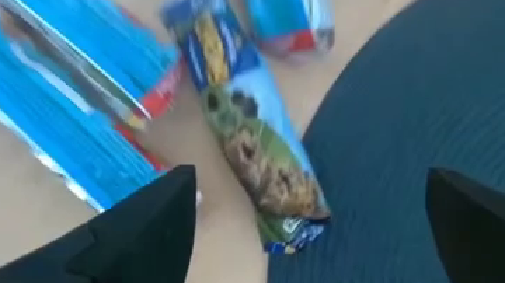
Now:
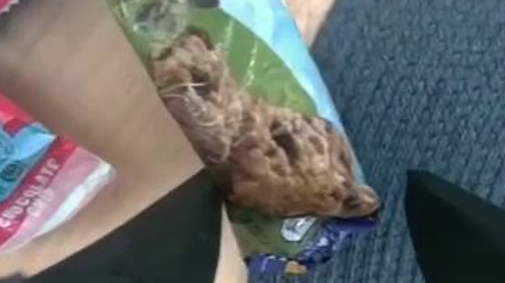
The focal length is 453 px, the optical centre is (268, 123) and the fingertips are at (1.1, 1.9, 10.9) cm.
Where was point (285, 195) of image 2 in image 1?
[285, 205]
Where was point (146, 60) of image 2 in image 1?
[221, 141]
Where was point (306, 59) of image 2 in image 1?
[297, 142]
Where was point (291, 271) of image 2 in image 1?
[287, 252]
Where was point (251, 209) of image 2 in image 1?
[268, 212]
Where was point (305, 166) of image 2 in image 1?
[294, 191]
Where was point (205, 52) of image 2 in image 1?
[249, 137]
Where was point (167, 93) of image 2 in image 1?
[230, 156]
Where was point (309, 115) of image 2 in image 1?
[297, 168]
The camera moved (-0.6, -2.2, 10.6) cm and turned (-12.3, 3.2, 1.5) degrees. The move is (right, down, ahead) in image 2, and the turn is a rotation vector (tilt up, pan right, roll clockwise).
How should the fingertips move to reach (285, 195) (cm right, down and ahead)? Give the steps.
Match in image 1: (285, 205)
Lens distortion: small
Without the rotation = (285, 205) rotated by (12.3, -3.2, -1.5) degrees = (260, 107)
Disparity in y = 107 - 195 = -88 px
Pixels from centre = 107 - 123 = -16 px
Depth = (focal length * move down - pixels from centre * move ahead) / disparity = (453 * (-2.2) - (-16) * 10.6) / (-88) = (-996.6 - (-169.6)) / (-88) = -827 / (-88) = 9.4 cm
Right of the camera = (x - centre x) * depth / focal length = (285 - 268) * 9.4 / 453 = 0.4 cm
Down from the camera = (y - centre y) * depth / focal length = (195 - 123) * 9.4 / 453 = 1.5 cm
Offset = (right, down, depth) - fingertips = (0.4, 1.5, 9.4) - (1.1, 1.9, 10.9) = (-0.7, -0.4, -1.5) cm
Between the fingers? yes
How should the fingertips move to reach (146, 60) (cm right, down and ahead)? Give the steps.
Match in image 1: (221, 141)
Lens distortion: too large to triangulate
Depth by eye ≈ 9.8 cm
Right of the camera = (x - centre x) * depth / focal length = (146 - 268) * 9.8 / 453 = -2.6 cm
Down from the camera = (y - centre y) * depth / focal length = (60 - 123) * 9.8 / 453 = -1.4 cm
Offset = (right, down, depth) - fingertips = (-2.6, -1.4, 9.8) - (1.1, 1.9, 10.9) = (-3.7, -3.3, -1.1) cm
Between the fingers? no
